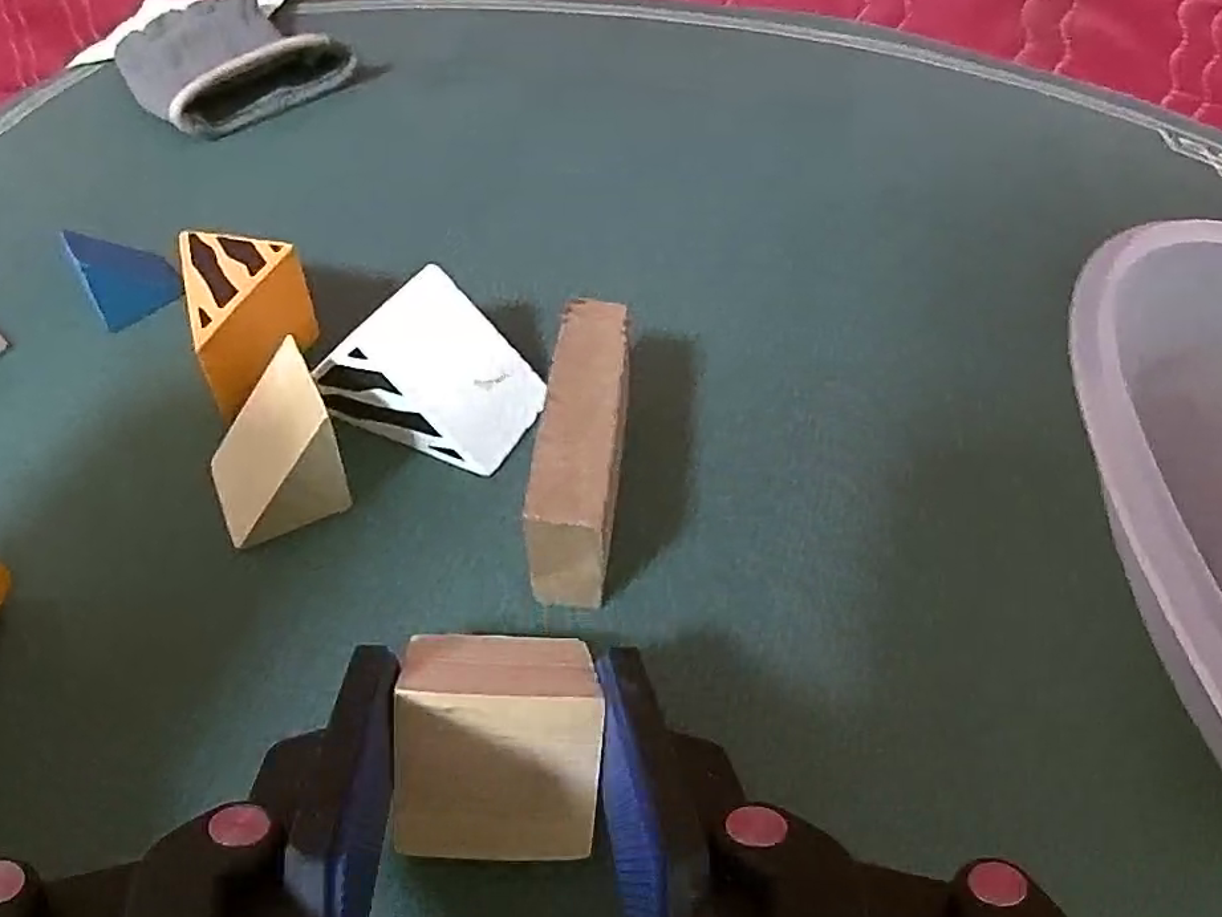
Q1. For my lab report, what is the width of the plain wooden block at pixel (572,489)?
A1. 1.5 cm.

